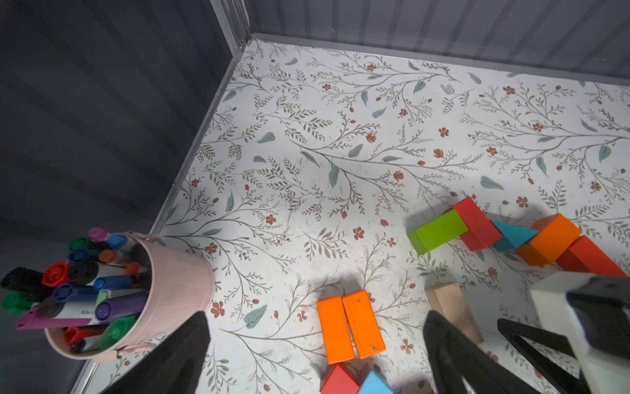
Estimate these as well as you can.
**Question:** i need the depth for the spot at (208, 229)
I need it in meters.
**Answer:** Looks like 0.321 m.

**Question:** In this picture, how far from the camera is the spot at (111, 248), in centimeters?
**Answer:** Roughly 18.8 cm.

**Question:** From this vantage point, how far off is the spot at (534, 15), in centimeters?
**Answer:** 35.5 cm.

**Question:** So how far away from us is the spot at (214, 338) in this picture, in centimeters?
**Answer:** It's roughly 27.2 cm from the lens.

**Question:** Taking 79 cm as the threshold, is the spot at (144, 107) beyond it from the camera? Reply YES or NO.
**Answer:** NO.

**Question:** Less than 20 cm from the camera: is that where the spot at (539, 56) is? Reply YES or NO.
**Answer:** NO.

